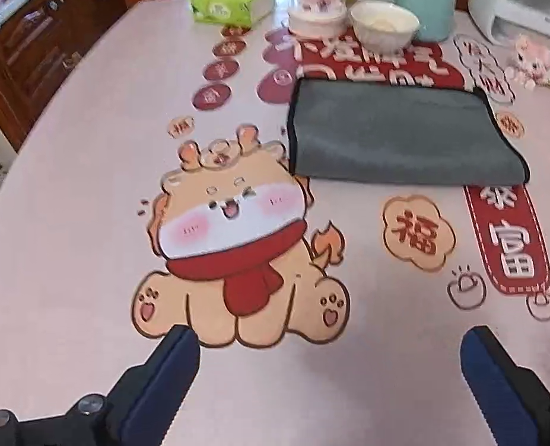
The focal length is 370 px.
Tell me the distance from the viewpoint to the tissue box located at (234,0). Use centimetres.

55.7 centimetres

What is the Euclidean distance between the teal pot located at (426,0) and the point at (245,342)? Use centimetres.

58.7 centimetres

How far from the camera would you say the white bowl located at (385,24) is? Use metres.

0.529 metres

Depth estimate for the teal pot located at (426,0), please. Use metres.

0.496 metres

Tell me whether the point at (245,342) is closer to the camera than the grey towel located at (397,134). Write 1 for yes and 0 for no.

1

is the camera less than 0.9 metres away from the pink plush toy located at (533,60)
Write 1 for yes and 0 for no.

1

